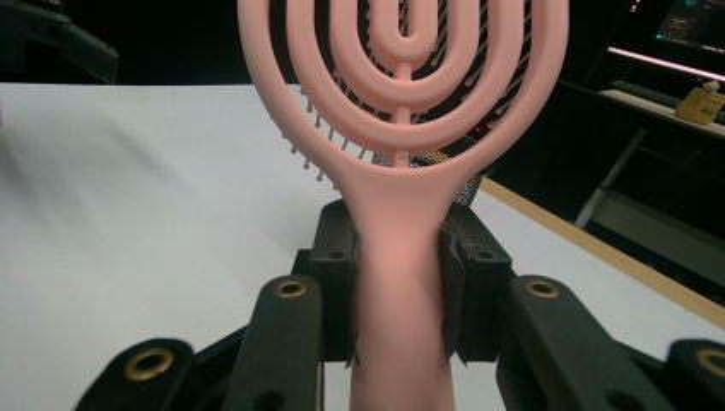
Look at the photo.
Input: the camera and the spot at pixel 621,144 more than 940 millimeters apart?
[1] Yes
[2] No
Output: 1
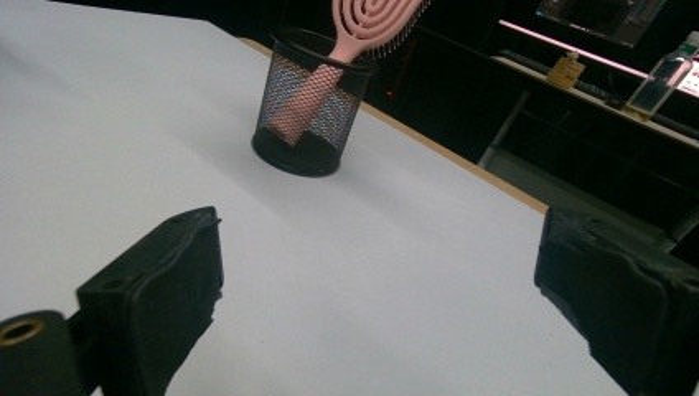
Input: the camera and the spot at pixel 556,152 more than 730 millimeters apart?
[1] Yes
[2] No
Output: 1
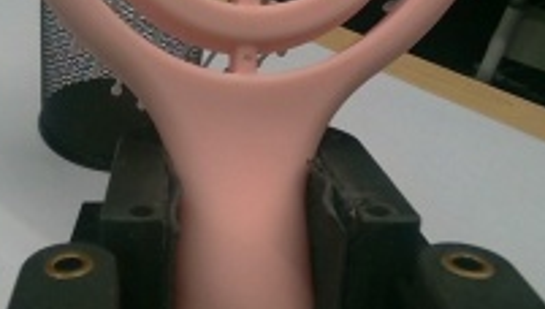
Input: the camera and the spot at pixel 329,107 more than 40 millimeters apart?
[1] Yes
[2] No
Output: 1
